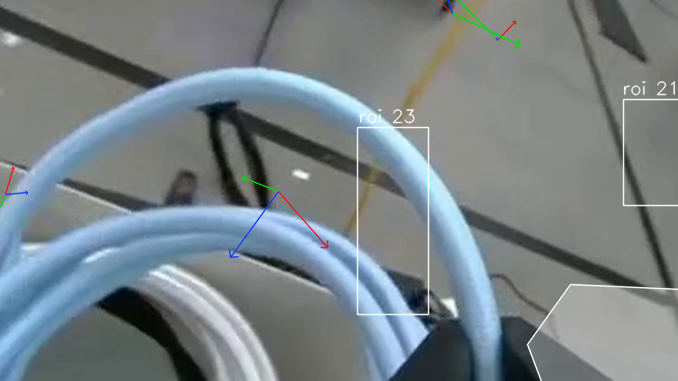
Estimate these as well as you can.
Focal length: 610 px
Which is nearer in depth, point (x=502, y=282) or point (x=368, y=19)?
point (x=502, y=282)

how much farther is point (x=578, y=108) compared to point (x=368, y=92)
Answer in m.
about 0.7 m

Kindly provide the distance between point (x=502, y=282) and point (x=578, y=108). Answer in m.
about 1.3 m

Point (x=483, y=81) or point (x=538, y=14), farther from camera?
point (x=538, y=14)

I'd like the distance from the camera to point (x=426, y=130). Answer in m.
about 2.0 m

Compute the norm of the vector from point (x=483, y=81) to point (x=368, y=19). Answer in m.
about 0.5 m

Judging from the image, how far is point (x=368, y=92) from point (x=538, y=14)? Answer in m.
about 1.7 m

